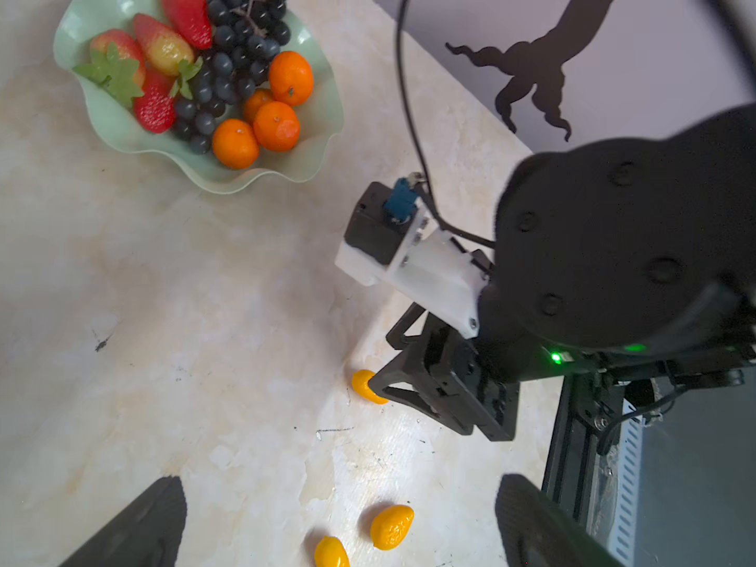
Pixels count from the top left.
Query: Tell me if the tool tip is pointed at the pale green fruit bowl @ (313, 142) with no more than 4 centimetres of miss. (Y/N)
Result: N.
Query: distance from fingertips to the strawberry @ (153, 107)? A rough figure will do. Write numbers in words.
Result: Thirty-three centimetres.
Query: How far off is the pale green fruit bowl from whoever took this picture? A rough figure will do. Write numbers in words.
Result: Thirty-three centimetres.
